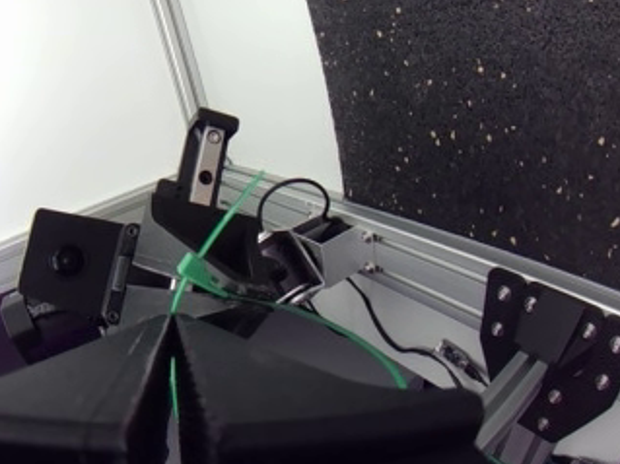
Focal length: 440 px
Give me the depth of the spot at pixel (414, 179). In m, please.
0.445 metres
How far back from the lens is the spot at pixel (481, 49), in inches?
12.6 inches
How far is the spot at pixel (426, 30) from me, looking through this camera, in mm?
351 millimetres
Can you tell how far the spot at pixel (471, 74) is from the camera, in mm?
339 millimetres
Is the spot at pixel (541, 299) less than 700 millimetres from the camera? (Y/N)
Y
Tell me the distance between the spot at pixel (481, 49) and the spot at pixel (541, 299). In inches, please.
7.9 inches
